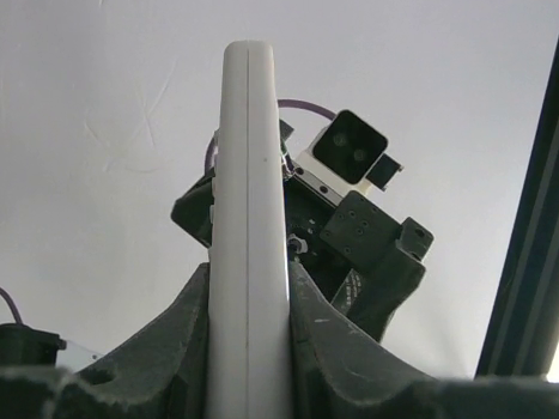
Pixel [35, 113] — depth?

71.6 centimetres.

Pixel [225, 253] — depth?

11.1 centimetres.

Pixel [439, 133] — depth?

88.6 centimetres.

